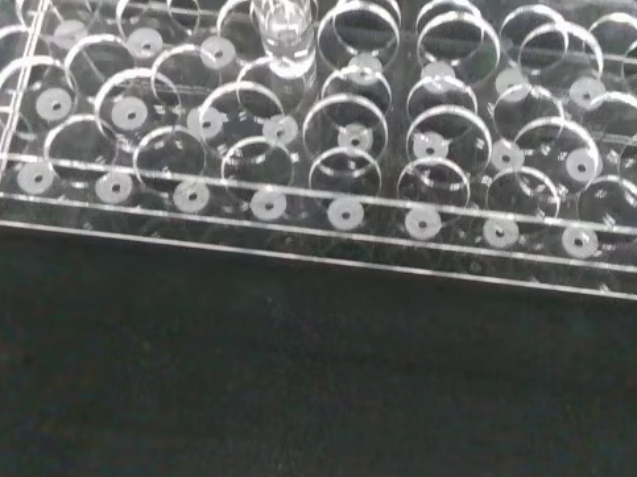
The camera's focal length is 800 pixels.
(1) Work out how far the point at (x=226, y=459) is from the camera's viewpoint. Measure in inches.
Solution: 9.3 inches
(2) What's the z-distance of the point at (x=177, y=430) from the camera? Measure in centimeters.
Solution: 23.9 centimeters
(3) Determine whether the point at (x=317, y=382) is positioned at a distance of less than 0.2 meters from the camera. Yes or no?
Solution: No
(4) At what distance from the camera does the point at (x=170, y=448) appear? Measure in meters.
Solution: 0.237 meters
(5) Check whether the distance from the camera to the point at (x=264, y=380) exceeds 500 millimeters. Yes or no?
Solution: No
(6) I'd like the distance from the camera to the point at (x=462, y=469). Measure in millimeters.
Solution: 233 millimeters
